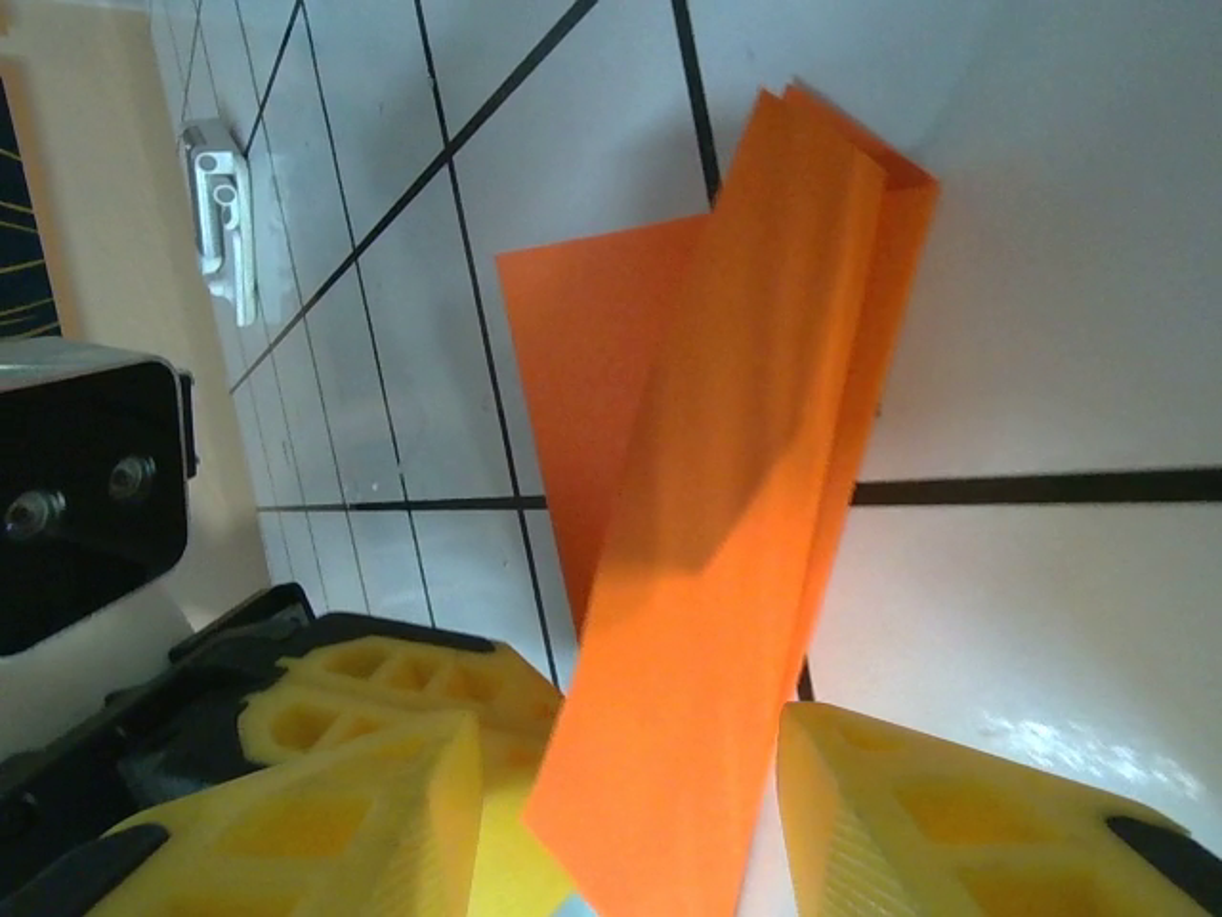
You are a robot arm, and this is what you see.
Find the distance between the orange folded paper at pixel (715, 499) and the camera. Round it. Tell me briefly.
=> Estimated at 11 cm.
